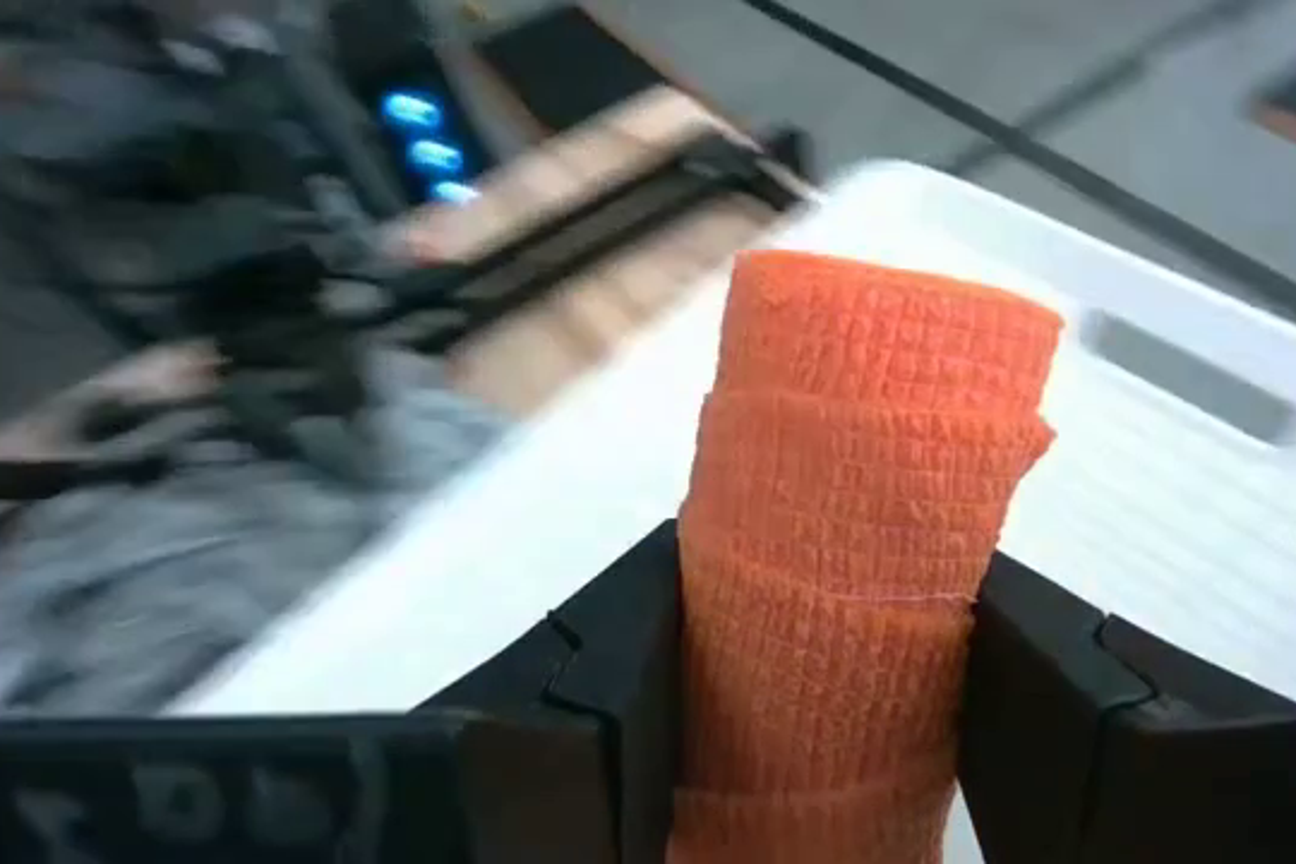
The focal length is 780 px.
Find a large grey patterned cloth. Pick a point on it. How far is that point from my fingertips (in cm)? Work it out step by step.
Where the fingertips would meet: pixel (826, 567), depth ≈ 10.9 cm
Large grey patterned cloth: pixel (140, 577), depth ≈ 41.2 cm
Ahead = object depth − fingertip depth = 41.2 − 10.9 = 30.3 cm
Right of the fingertips ≈ -33.7 cm
Down from the fingertips ≈ 5.7 cm
Distance = √(ahead² + right² + down²) = √(30.3² + (-33.7)² + 5.7²) = 45.7 cm
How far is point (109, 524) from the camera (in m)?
0.43
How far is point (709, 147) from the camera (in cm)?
70.7
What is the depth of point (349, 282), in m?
0.39
